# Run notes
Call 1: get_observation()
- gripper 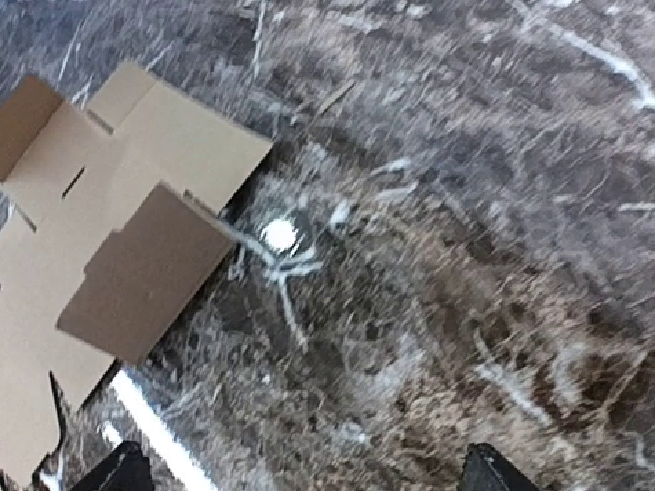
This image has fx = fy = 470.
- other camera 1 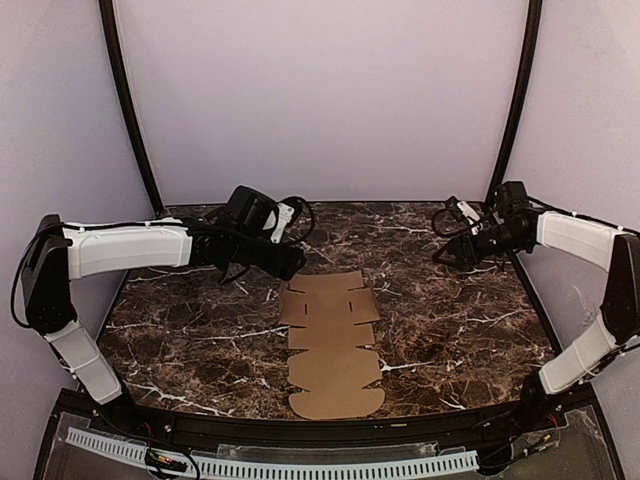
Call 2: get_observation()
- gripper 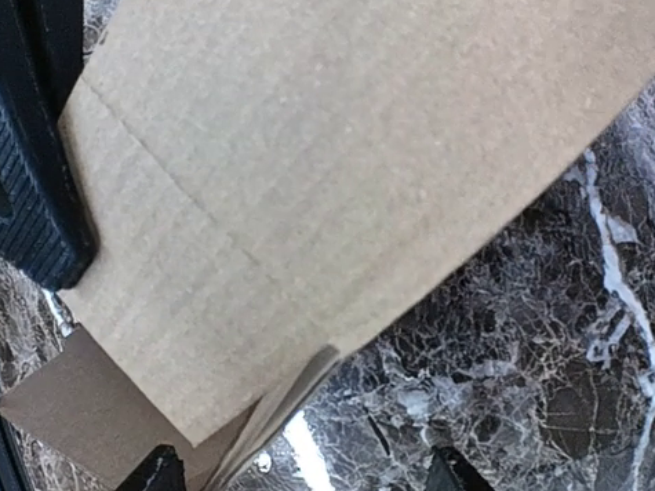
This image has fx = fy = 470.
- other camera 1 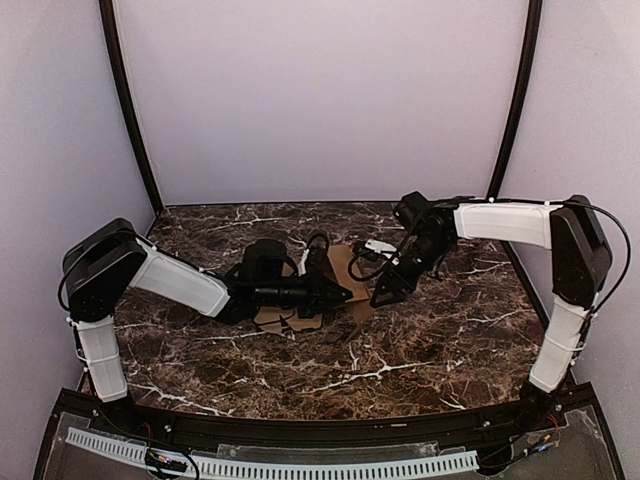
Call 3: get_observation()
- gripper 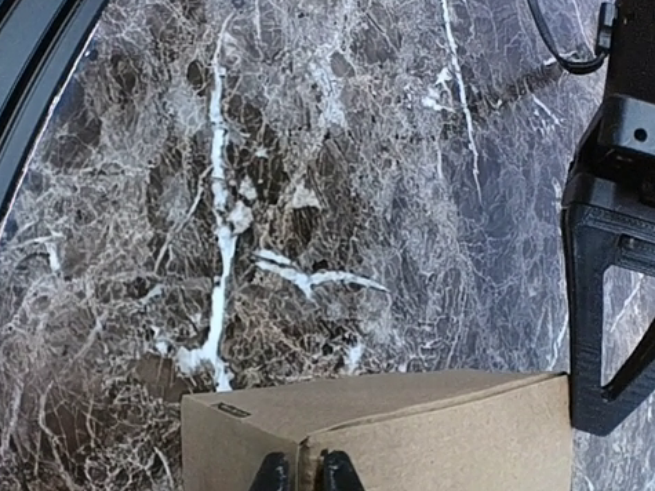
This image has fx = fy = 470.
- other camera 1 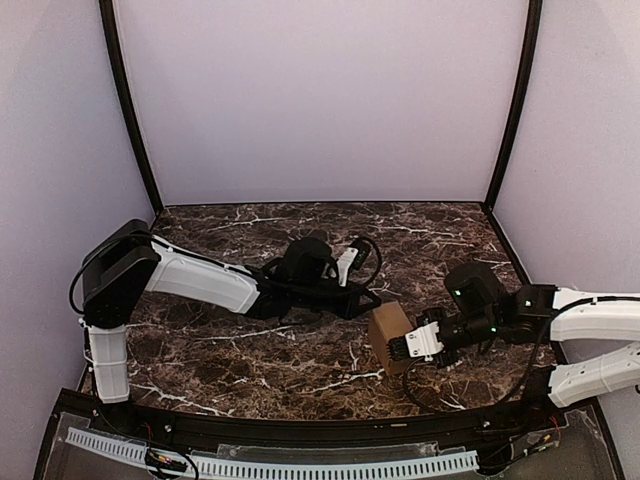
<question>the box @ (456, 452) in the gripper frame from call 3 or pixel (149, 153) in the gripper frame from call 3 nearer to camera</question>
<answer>The nearer to the camera, of the box @ (456, 452) in the gripper frame from call 3 and pixel (149, 153) in the gripper frame from call 3, is the box @ (456, 452) in the gripper frame from call 3.</answer>
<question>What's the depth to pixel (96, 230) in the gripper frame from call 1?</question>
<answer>The camera is separated from pixel (96, 230) in the gripper frame from call 1 by 316 mm.</answer>
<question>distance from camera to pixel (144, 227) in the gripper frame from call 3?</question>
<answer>Pixel (144, 227) in the gripper frame from call 3 sits 185 mm from the camera.</answer>
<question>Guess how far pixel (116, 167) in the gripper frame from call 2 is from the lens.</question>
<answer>The distance from the camera to pixel (116, 167) in the gripper frame from call 2 is 67 mm.</answer>
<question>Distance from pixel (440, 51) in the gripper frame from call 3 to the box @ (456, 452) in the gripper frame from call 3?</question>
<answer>Pixel (440, 51) in the gripper frame from call 3 lies at a distance from the box @ (456, 452) in the gripper frame from call 3 of about 267 mm.</answer>
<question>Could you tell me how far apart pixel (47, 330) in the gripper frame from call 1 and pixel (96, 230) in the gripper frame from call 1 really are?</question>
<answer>Straight-line distance, pixel (47, 330) in the gripper frame from call 1 to pixel (96, 230) in the gripper frame from call 1: 83 mm.</answer>
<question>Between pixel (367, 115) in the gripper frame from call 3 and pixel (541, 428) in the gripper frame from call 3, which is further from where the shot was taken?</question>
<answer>Between pixel (541, 428) in the gripper frame from call 3 and pixel (367, 115) in the gripper frame from call 3, the greater distance from the camera belongs to pixel (367, 115) in the gripper frame from call 3.</answer>
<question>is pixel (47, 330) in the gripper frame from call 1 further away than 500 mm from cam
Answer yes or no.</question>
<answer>No</answer>
